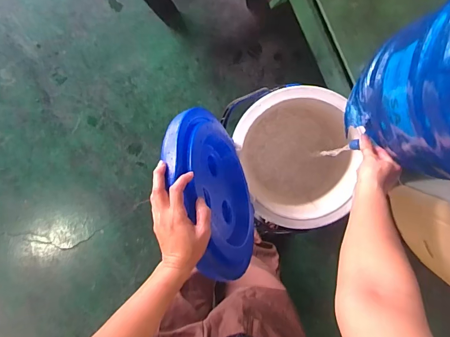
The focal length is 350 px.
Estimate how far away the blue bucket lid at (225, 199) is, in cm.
63.1
